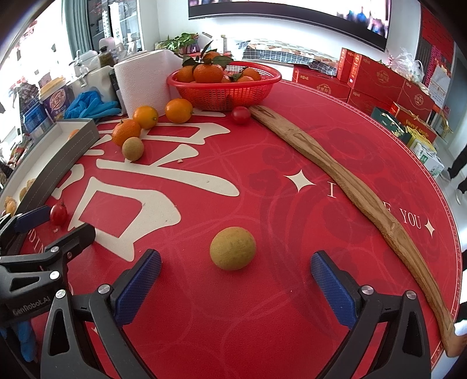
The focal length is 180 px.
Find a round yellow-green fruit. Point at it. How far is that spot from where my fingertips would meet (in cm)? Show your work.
Where the fingertips would meet: at (236, 248), depth ≈ 12.9 cm
Round yellow-green fruit: at (232, 248), depth ≈ 9.7 cm
Ahead = object depth − fingertip depth = 9.7 − 12.9 = -3.2 cm
Right of the fingertips ≈ -0.3 cm
Down from the fingertips ≈ -0.9 cm
Total distance = √(ahead² + right² + down²) = √((-3.2)² + (-0.3)² + (-0.9)²) = 3.3 cm
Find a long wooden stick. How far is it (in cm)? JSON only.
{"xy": [350, 186], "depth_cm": 14.2}
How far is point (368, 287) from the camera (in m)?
0.06
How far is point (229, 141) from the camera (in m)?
0.19
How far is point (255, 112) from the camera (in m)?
0.21
